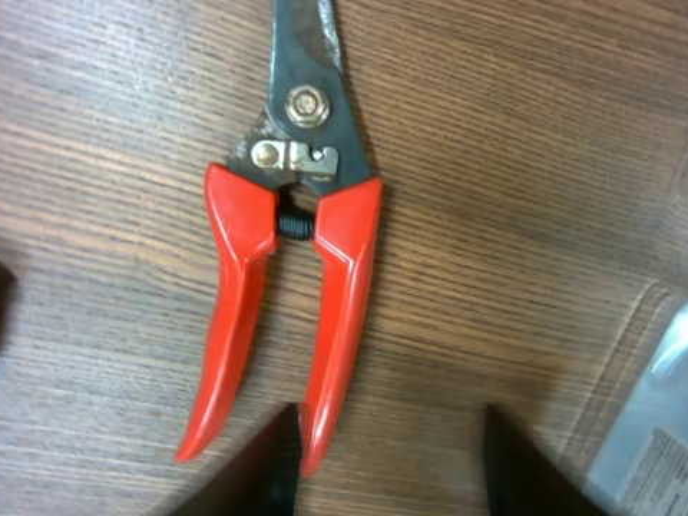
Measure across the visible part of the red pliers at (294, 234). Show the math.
Physical size: about 4.6 cm
Edge pixels: (212, 225), (375, 244)
Size in pixels = sqrt((375 - 212)^2 + (244 - 225)^2) = 164 px
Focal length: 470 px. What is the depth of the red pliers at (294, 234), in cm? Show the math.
Distance = focal length * physical size / size in pixels = 470 * 4.6 / 164 = 13.2 cm
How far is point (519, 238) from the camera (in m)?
0.158
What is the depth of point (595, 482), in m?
0.181
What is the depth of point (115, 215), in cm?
14.2
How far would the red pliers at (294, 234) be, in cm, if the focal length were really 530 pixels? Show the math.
Distance = focal length * physical size / size in pixels = 530 * 4.6 / 164 = 14.9 cm
